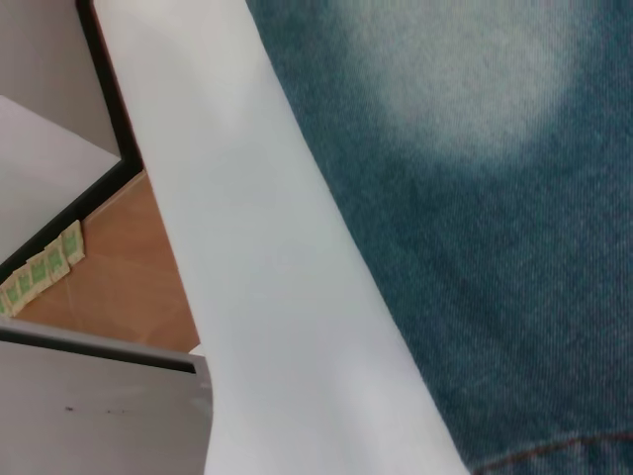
Operator: From the camera, how far is the orange-brown floor?
Robot: I'd estimate 139.6 cm.
